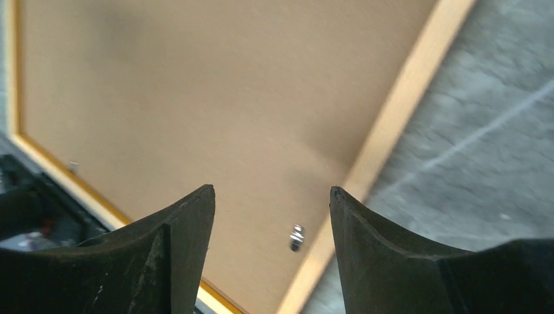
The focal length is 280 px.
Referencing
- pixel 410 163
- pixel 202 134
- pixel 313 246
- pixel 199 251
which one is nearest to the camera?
pixel 199 251

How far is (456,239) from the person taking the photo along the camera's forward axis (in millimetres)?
180

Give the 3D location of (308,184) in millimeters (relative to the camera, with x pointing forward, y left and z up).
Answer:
(206, -19, -21)

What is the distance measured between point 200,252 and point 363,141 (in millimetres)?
117

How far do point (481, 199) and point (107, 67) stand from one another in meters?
0.33

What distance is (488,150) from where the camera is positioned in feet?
0.53

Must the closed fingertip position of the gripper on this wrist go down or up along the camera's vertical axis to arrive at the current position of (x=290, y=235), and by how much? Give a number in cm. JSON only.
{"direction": "down", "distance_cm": 4.4}

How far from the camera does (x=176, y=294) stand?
9.5 centimetres

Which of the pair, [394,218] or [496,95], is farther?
[394,218]

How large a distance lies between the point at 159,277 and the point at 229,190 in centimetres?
15.7

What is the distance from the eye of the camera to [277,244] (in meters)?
0.23

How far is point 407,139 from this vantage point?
0.590 feet

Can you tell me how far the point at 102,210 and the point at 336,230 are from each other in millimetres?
302

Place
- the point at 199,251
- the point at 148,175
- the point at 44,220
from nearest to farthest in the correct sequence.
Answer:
1. the point at 199,251
2. the point at 148,175
3. the point at 44,220

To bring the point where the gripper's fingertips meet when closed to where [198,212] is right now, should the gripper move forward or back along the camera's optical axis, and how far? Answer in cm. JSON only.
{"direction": "back", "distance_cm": 3.0}

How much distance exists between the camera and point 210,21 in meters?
0.21

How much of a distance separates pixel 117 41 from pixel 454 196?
0.30m

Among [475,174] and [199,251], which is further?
[475,174]

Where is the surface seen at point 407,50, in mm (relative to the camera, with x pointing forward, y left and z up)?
(161, -71, 60)

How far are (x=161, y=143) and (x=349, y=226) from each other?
0.709 feet

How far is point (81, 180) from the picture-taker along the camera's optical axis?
0.34m

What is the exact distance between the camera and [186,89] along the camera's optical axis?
9.33 inches

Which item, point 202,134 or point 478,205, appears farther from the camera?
point 202,134

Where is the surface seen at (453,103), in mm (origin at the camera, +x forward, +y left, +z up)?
(165, -100, 31)

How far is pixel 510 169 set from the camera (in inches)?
6.26

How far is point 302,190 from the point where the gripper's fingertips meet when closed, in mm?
63

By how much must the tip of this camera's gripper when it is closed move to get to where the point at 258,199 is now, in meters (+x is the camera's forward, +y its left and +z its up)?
(0.079, 0.013, -0.016)
